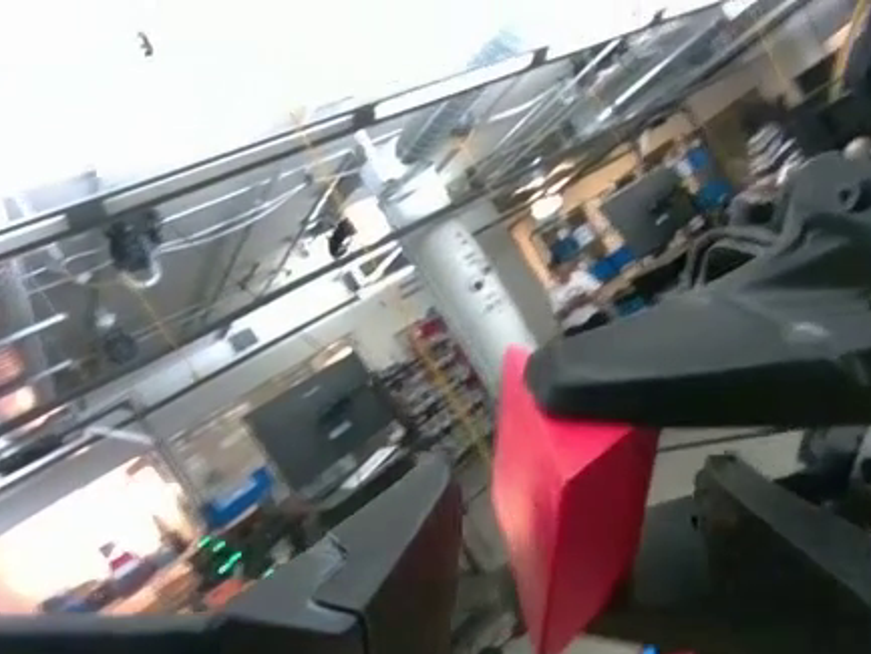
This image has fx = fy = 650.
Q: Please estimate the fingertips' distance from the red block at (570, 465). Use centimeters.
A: Looks like 3.1 centimeters.
